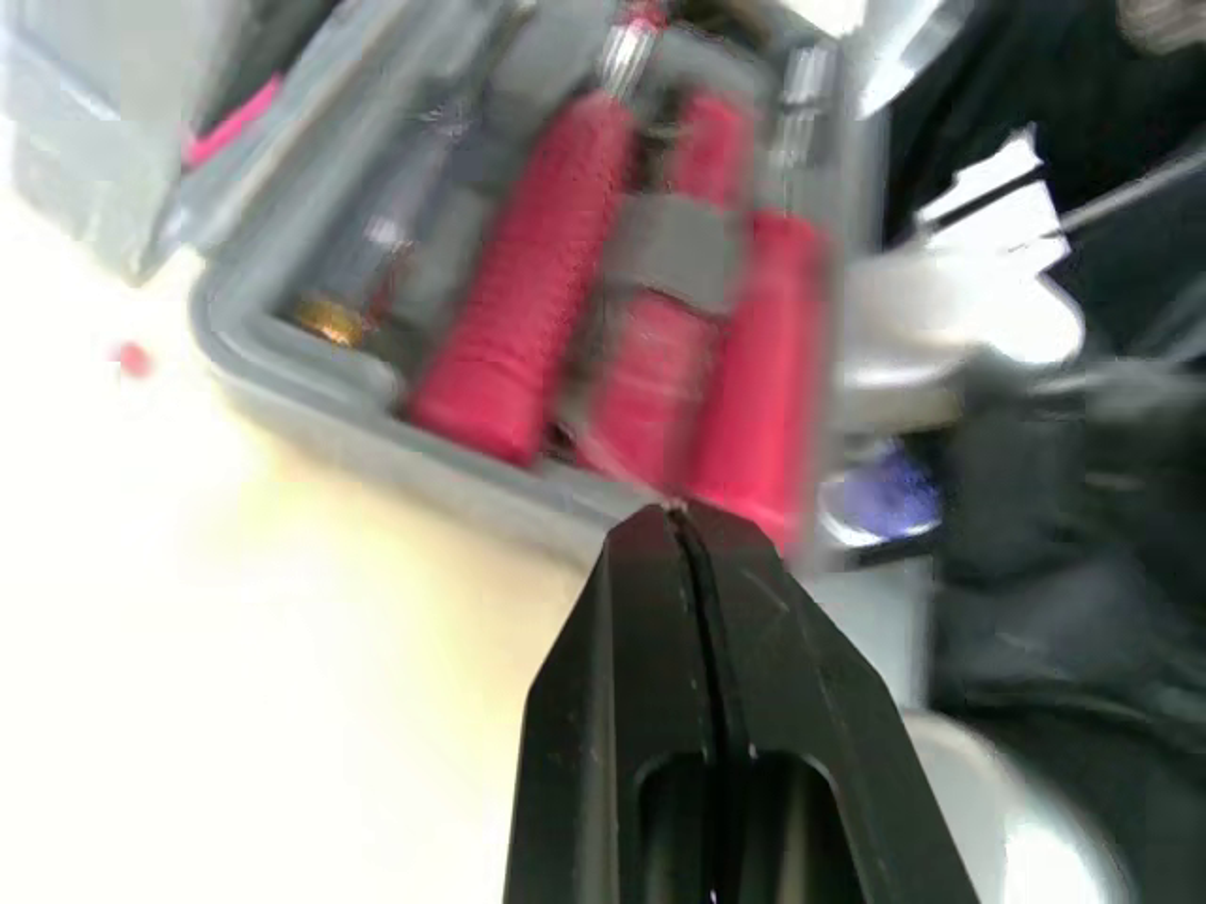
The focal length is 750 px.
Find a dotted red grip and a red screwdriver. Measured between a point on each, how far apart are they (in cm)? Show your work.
Dotted red grip: at (487, 390), depth ≈ 12.2 cm
Red screwdriver: at (750, 466), depth ≈ 14.0 cm
Gap across the image ≈ 4.8 cm
Depth gap = 14.0 - 12.2 = 1.8 cm
Straight-line distance = sqrt(gap across the image^2 + depth gap^2) = sqrt(4.8^2 + 1.8^2) = 5.1 cm
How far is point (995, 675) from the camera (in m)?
0.25
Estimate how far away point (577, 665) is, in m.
0.07
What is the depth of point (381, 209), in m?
0.14
